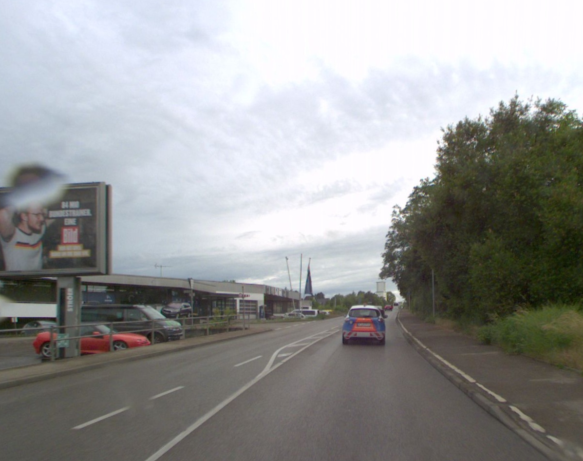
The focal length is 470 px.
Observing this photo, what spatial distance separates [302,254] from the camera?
5032 cm

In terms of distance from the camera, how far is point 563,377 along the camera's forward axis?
7.84 meters

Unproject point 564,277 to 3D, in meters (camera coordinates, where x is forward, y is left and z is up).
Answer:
(15.84, -9.75, -1.58)

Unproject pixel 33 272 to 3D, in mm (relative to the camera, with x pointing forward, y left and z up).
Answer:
(15545, 7854, -1359)

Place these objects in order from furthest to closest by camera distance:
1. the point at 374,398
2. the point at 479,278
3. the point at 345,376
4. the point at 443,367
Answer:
the point at 479,278 → the point at 443,367 → the point at 345,376 → the point at 374,398

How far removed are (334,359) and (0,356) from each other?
1436cm

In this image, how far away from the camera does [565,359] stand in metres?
9.36

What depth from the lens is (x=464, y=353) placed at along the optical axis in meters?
12.7

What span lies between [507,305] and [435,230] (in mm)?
6206

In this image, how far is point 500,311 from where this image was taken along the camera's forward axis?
17048mm

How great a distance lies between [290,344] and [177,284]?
39.5 metres

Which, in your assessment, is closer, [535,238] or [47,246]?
[47,246]

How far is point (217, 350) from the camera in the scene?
16.4m

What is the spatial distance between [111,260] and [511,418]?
1327 cm

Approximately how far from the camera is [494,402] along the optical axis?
6.44 m

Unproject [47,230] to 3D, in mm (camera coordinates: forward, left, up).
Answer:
(15720, 7459, -95)

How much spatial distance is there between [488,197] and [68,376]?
1642cm

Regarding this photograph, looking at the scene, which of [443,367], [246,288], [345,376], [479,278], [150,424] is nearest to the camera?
[150,424]

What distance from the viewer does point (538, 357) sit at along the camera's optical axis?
10599mm

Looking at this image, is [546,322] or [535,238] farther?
[535,238]

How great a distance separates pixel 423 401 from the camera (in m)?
7.08

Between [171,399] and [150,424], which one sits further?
[171,399]

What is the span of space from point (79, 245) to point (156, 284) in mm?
39022
